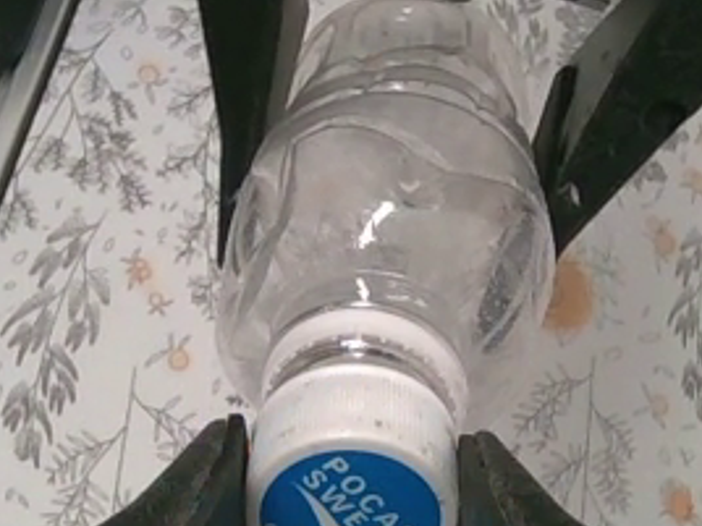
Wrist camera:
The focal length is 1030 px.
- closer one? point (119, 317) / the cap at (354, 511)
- The cap at (354, 511) is the nearer one.
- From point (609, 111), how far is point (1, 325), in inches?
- Roughly 11.6 in.
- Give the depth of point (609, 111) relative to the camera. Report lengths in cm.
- Its depth is about 19.7 cm.
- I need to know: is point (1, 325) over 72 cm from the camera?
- No
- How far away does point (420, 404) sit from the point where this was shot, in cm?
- Around 13.8 cm.
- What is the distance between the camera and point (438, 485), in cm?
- It's about 13.4 cm away.
